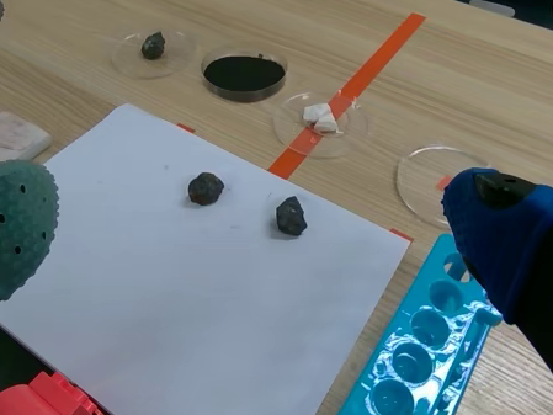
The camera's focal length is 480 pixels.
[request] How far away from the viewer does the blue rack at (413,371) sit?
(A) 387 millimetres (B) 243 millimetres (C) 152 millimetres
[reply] (B) 243 millimetres
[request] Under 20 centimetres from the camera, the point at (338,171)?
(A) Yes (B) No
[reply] (B) No
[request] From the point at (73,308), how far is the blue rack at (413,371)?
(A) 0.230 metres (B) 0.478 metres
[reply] (A) 0.230 metres
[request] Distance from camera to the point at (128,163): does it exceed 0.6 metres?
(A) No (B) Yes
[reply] (A) No
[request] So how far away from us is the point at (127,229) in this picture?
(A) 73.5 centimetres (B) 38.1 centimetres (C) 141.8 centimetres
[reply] (B) 38.1 centimetres
